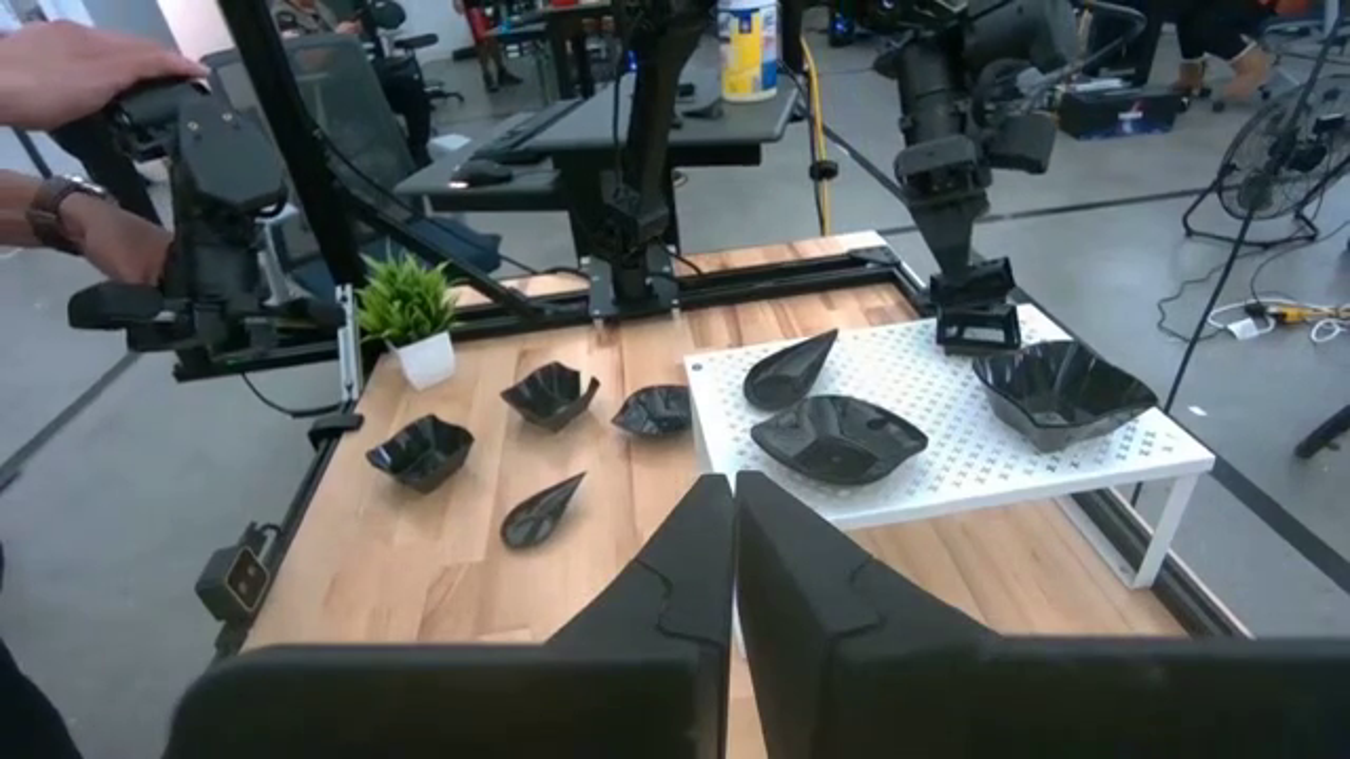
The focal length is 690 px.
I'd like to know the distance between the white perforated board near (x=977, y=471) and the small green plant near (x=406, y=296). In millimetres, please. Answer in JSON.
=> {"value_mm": 627}
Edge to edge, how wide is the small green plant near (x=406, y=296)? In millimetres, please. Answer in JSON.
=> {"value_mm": 106}
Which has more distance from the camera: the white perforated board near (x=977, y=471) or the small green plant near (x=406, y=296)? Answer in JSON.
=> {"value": "small green plant"}
